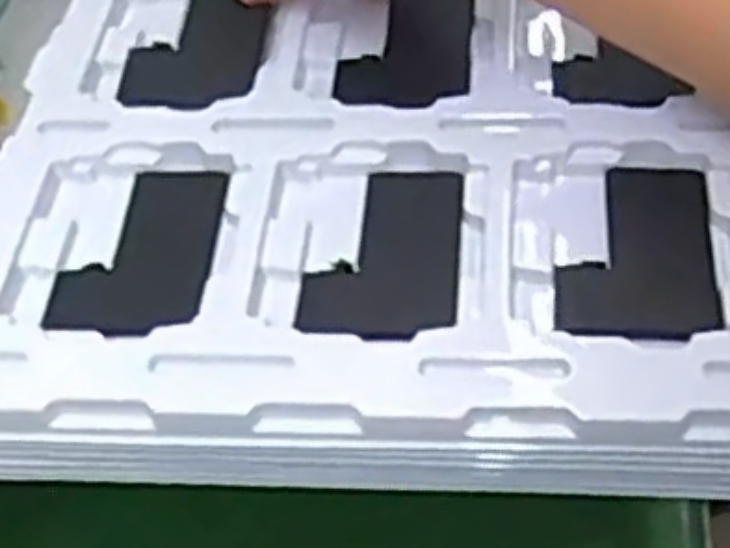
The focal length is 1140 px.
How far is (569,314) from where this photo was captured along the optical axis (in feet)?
1.297

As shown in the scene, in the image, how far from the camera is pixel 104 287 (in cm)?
42.7

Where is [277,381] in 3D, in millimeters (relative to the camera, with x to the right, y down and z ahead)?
(-29, 36, 384)

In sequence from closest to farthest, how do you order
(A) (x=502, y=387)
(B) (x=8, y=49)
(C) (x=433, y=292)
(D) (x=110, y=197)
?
(A) (x=502, y=387) → (C) (x=433, y=292) → (D) (x=110, y=197) → (B) (x=8, y=49)

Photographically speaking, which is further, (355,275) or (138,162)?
(138,162)

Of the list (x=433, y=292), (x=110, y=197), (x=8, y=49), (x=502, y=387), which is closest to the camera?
(x=502, y=387)

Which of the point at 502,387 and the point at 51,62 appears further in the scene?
the point at 51,62

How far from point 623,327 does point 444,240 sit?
7.7 cm

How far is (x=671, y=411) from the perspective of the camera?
35.9 cm

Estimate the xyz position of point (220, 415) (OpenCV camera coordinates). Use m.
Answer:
(-0.048, 0.047, 0.380)

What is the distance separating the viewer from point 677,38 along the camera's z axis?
0.409 metres

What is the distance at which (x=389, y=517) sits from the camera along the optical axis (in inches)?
15.43

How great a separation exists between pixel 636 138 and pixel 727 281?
0.243ft

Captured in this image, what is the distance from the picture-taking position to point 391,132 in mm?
456

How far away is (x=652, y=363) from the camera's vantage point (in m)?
0.375

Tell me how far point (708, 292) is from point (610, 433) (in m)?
0.069

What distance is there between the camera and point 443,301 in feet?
1.329

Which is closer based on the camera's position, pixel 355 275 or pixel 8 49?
pixel 355 275

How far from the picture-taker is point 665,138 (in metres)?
0.437

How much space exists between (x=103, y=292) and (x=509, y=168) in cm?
16.0

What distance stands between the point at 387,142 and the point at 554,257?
87 millimetres

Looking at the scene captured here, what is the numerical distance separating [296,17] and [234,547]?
243 millimetres

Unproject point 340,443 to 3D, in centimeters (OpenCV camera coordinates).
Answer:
(-0.8, 5.6, 38.0)
